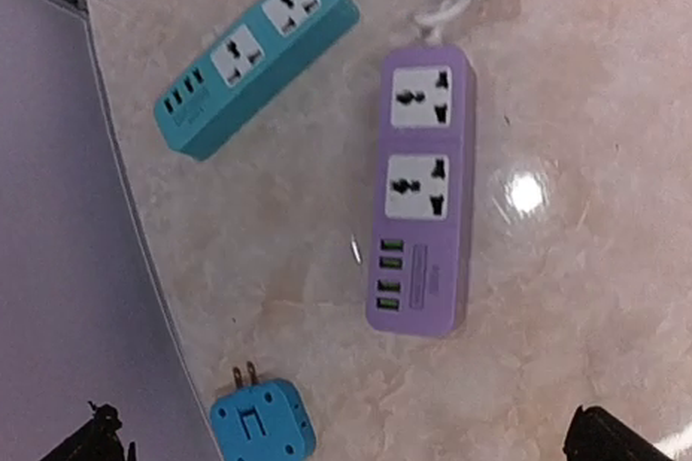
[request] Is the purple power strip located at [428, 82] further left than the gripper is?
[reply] No
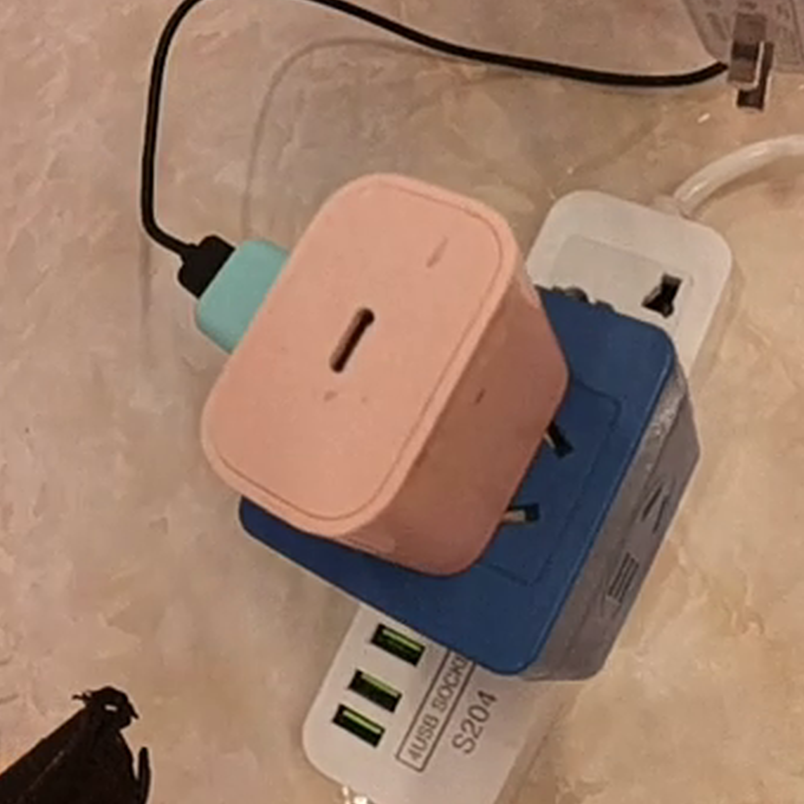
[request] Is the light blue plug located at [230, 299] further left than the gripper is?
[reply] Yes
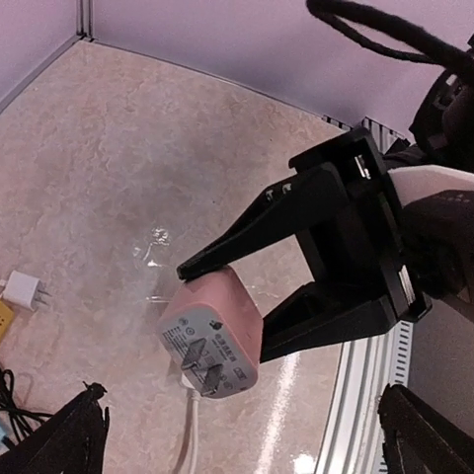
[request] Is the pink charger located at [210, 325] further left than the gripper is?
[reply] Yes
